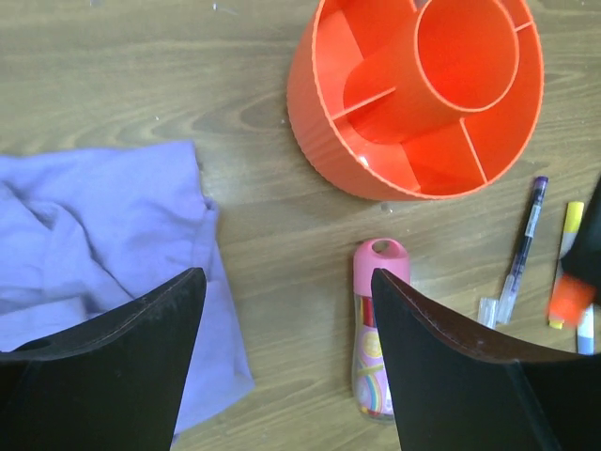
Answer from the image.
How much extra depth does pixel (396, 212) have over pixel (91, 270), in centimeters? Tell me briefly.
That's about 8.8 cm.
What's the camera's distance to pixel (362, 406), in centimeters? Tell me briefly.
The depth is 27.3 cm.
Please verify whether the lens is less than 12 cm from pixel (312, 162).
Nope
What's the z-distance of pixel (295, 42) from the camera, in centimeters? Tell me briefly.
It's roughly 28.1 cm from the lens.
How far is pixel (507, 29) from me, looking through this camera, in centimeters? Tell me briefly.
Its depth is about 18.9 cm.
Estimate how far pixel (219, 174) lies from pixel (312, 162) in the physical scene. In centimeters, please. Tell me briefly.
Somewhere around 7.0 cm.
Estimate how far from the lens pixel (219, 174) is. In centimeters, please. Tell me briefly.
Depth: 27.0 cm.
